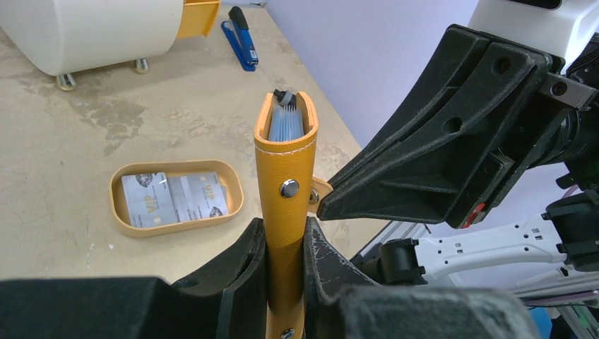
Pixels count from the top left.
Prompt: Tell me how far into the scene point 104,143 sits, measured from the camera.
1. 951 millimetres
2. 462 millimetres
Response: 2. 462 millimetres

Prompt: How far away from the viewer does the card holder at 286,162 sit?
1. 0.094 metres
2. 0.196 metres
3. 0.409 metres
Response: 1. 0.094 metres

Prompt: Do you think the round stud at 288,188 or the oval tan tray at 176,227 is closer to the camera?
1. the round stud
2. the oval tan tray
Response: 1. the round stud

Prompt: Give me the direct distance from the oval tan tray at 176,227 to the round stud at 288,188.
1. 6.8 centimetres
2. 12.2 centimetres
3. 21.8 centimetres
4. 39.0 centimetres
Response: 4. 39.0 centimetres

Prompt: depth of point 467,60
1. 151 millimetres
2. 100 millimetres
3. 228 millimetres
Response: 1. 151 millimetres

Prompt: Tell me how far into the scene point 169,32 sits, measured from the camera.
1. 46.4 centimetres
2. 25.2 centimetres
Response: 1. 46.4 centimetres

